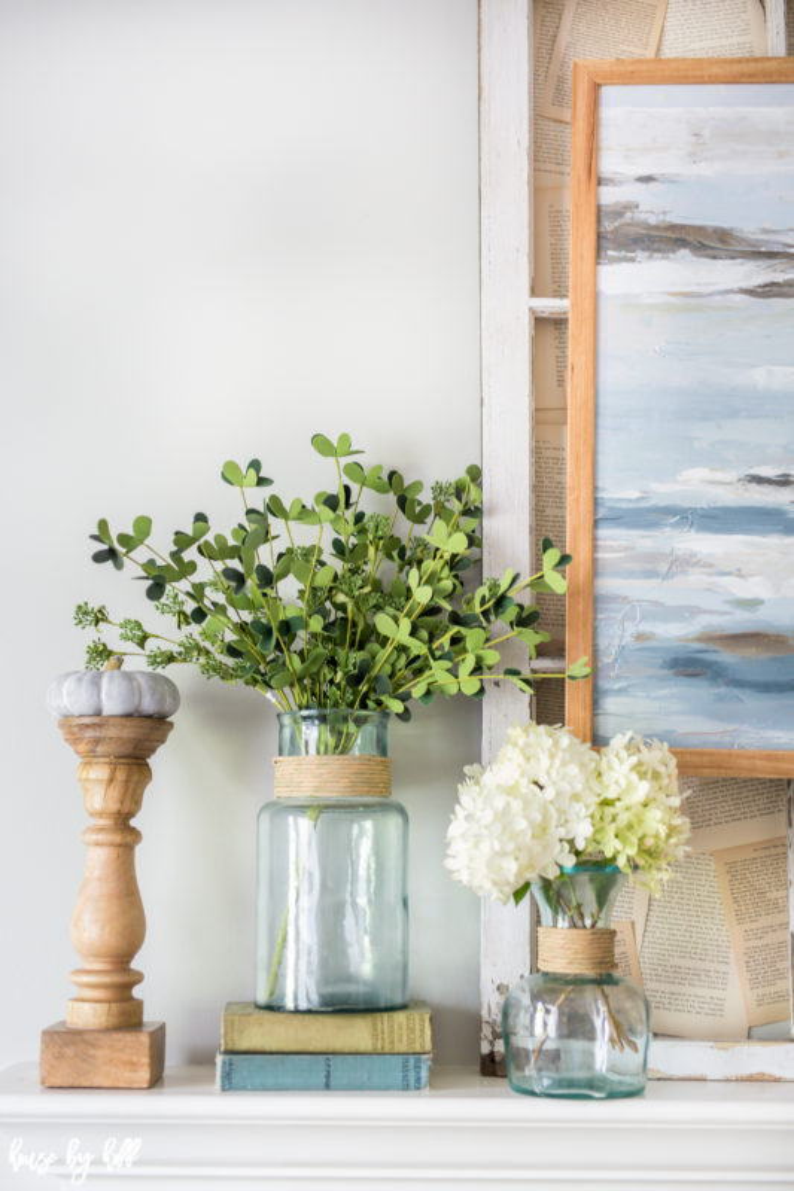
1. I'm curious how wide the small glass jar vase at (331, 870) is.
approx. 0.13 meters
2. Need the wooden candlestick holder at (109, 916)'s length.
approx. 0.34 meters
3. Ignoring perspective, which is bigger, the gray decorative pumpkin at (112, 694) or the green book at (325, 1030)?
the green book
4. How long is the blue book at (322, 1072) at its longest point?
approx. 0.19 meters
